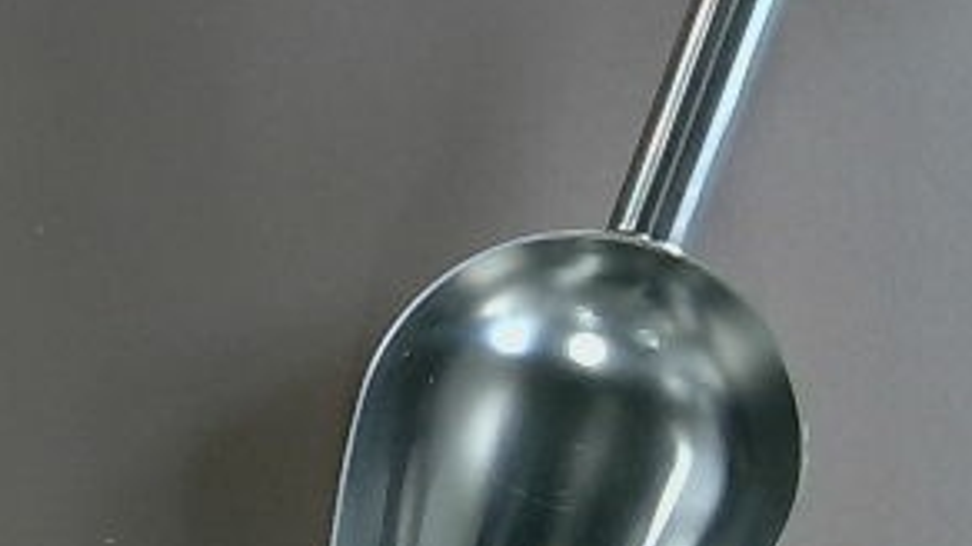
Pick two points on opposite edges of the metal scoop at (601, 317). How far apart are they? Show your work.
True size ≈ 7.7 cm
Edges: (473, 253), (797, 415)
Size in the image = √((797 − 473)² + (415 − 253)²) = 362 px
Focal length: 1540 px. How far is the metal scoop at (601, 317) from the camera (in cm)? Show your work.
Depth = focal length × true size / size in the image = 1540 × 7.7 / 362 = 32.8 cm
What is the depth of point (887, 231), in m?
0.37
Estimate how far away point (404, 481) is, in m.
0.34
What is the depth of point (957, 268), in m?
0.37
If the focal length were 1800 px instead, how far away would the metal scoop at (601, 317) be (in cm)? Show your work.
Depth = focal length × true size / size in the image = 1800 × 7.7 / 362 = 38.3 cm
